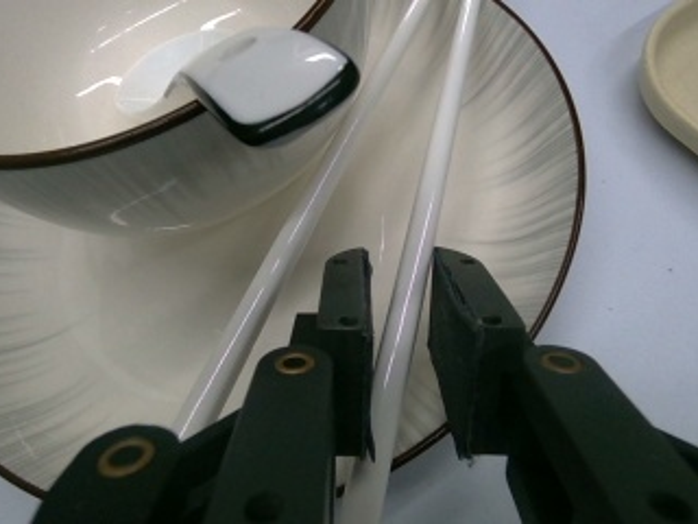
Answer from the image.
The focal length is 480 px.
Question: What's the z-distance of the shiny bowl @ (27, 99) from the camera in centimeters?
Answer: Close to 13 centimeters.

Question: What's the z-distance of the surface at (559, 247) from the camera in centimeters?
Answer: I'd say 11 centimeters.

Question: Tell me how far into the scene the glazed ceramic plate @ (51, 328) sits, measured from the camera. [centimeters]
Answer: About 14 centimeters.

Question: How far does the camera sit from the surface at (528, 370) in centimeters?
Answer: The depth is 7 centimeters.

Question: How far is it from the surface at (393, 459) over to the glazed ceramic plate @ (51, 328) in centimeters?
Answer: Close to 11 centimeters.

Question: distance from camera to the surface at (313, 385) in centimeters?
Answer: About 6 centimeters.

Question: depth from camera for the surface at (485, 324)
[centimeters]
Answer: The camera is 7 centimeters from the surface at (485, 324).

